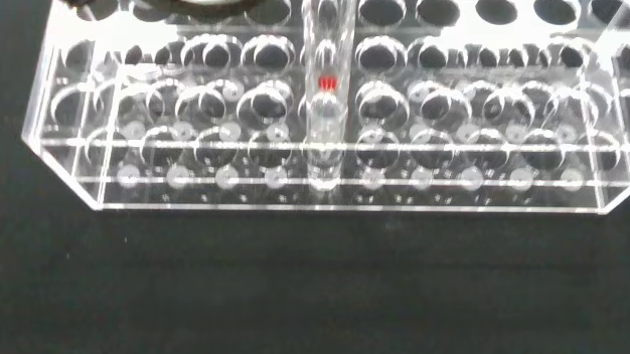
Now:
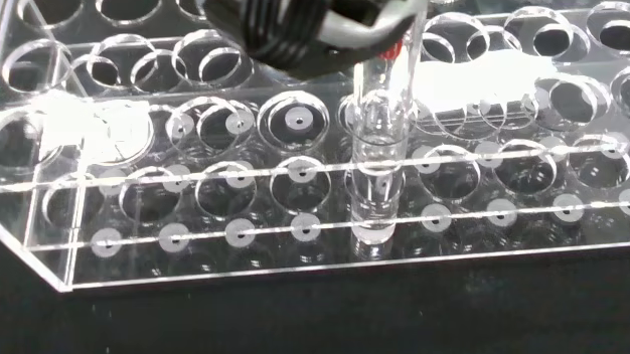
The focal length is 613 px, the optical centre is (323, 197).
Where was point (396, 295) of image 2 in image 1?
[337, 232]
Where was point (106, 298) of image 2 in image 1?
[126, 216]
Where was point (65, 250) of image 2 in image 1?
[98, 183]
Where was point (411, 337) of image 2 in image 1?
[343, 263]
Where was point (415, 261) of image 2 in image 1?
[355, 210]
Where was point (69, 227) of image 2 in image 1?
[101, 166]
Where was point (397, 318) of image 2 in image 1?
[335, 249]
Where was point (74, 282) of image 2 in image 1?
[104, 202]
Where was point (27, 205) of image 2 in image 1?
[76, 148]
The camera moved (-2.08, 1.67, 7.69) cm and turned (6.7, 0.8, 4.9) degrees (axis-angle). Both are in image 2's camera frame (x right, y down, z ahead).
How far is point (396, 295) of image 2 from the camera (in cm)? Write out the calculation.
Same point in image 1: (337, 232)
Lens distortion: small
With the camera's turn undone = (337, 232) rotated by (-6.7, -0.8, -4.9) degrees = (335, 304)
Disparity in x = 335 - 396 = -61 px
Pixels from centre = 335 - 323 = 12 px
Depth = (focal length · move right - pixels from centre · move ahead) / disparity = (613 · (-2.08) - 12 · 7.69) / (-61) = (-1275.04 - 92.28) / (-61) = -1367.32 / (-61) = 22.4 cm
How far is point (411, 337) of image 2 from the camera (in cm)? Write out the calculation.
Same point in image 1: (343, 263)
Lens distortion: small
With the camera's turn undone = (343, 263) rotated by (-6.7, -0.8, -4.9) degrees = (344, 335)
Disparity in x = 344 - 411 = -67 px
Pixels from centre = 344 - 323 = 21 px
Depth = (focal length · move right - pixels from centre · move ahead) / disparity = (613 · (-2.08) - 21 · 7.69) / (-67) = (-1275.04 - 161.49) / (-67) = -1436.53 / (-67) = 21.4 cm
